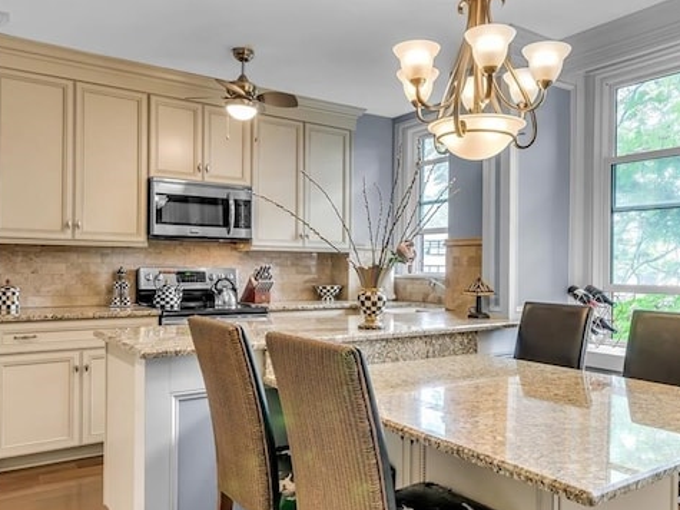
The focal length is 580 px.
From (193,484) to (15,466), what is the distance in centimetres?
187

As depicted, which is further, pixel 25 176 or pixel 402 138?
pixel 402 138

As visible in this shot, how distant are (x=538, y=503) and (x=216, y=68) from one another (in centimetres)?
351

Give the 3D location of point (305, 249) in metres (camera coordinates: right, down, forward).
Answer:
(-0.27, -0.04, 4.76)

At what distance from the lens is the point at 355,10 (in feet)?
9.88

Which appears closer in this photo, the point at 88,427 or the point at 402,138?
the point at 88,427

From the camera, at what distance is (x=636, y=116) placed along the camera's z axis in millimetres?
3315

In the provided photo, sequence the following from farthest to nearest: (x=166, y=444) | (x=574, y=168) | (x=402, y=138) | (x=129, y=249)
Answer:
(x=402, y=138) → (x=129, y=249) → (x=574, y=168) → (x=166, y=444)

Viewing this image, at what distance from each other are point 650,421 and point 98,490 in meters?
2.78

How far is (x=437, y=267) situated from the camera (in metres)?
5.04

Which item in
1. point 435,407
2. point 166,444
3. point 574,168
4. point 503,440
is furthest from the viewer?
point 574,168

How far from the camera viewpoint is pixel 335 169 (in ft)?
16.2

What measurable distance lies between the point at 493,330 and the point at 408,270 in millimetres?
2215

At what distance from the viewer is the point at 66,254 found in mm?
4101

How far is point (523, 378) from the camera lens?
6.48ft

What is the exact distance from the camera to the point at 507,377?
1.99 metres

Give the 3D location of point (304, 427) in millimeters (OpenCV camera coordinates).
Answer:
(-82, 402, 1354)

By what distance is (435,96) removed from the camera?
456 cm

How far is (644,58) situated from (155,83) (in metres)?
3.09

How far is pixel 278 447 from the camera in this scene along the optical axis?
215cm

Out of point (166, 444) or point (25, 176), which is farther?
point (25, 176)

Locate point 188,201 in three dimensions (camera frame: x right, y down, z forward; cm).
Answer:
(-106, -38, 419)

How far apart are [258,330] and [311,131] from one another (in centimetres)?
256
